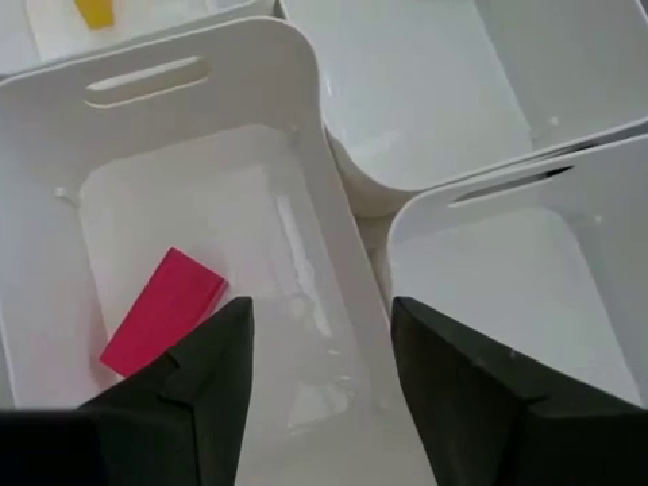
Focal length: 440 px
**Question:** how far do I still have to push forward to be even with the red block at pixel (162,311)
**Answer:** 8.1 cm.

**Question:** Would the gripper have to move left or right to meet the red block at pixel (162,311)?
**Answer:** Left.

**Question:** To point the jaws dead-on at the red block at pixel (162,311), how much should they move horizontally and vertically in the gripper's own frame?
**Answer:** Left 6.6 cm, down 4.4 cm.

